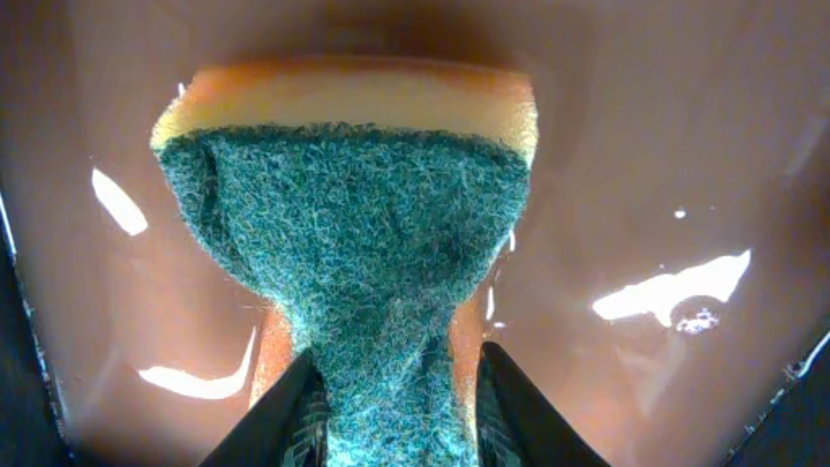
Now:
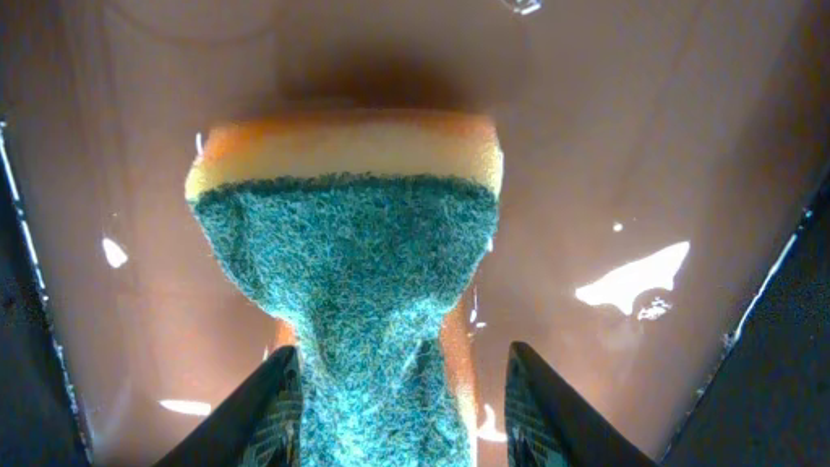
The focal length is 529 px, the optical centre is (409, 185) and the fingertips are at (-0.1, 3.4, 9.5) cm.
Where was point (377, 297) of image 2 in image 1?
[375, 281]
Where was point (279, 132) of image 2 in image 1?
[271, 76]
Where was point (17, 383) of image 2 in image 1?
out of view
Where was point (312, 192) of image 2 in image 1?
[298, 143]
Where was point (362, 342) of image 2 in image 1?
[354, 334]
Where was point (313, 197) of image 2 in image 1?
[299, 149]
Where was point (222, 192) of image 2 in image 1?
[193, 139]
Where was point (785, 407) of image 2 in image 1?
out of view
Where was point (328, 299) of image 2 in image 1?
[313, 278]
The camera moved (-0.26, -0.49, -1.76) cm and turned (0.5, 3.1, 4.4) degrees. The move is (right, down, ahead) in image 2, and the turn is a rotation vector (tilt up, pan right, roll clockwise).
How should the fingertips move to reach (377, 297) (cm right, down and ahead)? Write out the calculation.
Match in image 1: (375, 281)
Lens distortion: small
Corrected for the turn = (375, 281) rotated by (-0.5, -3.1, -4.4) degrees = (354, 290)
Shift in x = 354 - 377 = -23 px
Pixels from centre = 354 - 409 = -55 px
Depth = (focal length · move right - pixels from centre · move ahead) / shift = (529 · (-0.26) - (-55) · (-1.76)) / (-23) = (-137.54 - 96.8) / (-23) = -234.34 / (-23) = 10.2 cm
Right of the camera = (x - centre x) · depth / focal length = (377 - 409) · 10.2 / 529 = -0.6 cm
Down from the camera = (y - centre y) · depth / focal length = (297 - 185) · 10.2 / 529 = 2.2 cm
Offset = (right, down, depth) - fingertips = (-0.6, 2.2, 10.2) - (-0.1, 3.4, 9.5) = (-0.5, -1.2, 0.7) cm
Between the fingers? maybe
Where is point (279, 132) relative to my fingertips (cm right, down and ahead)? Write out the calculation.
Match in image 1: (271, 76)
Lens distortion: small
Corrected for the turn = (271, 76) rotated by (-0.5, -3.1, -4.4) degrees = (232, 91)
Shift in x = 232 - 279 = -47 px
Pixels from centre = 232 - 409 = -177 px
Depth = (focal length · move right - pixels from centre · move ahead) / shift = (529 · (-0.26) - (-177) · (-1.76)) / (-47) = (-137.54 - 311.52) / (-47) = -449.06 / (-47) = 9.6 cm
Right of the camera = (x - centre x) · depth / focal length = (279 - 409) · 9.6 / 529 = -2.4 cm
Down from the camera = (y - centre y) · depth / focal length = (132 - 185) · 9.6 / 529 = -1.0 cm
Offset = (right, down, depth) - fingertips = (-2.4, -1.0, 9.6) - (-0.1, 3.4, 9.5) = (-2.3, -4.4, 0.1) cm
Between the fingers? no
